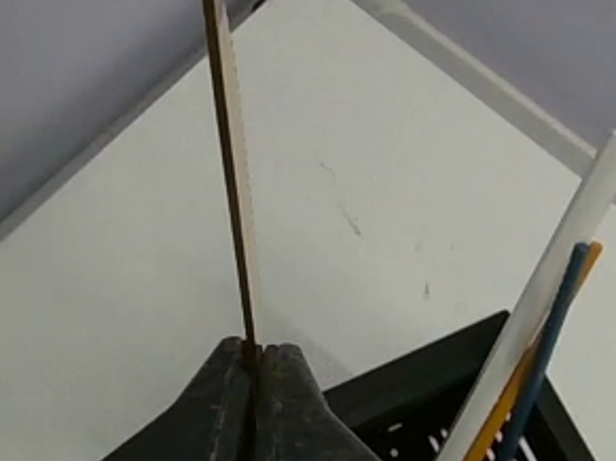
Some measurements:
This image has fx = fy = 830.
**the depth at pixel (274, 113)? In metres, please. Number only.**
0.481

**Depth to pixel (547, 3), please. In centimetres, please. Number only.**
50.3

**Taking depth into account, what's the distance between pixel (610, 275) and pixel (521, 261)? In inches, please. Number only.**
2.3

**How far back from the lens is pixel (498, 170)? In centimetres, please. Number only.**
50.9

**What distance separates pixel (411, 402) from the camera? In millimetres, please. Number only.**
280

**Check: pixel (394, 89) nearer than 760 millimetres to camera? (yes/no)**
yes

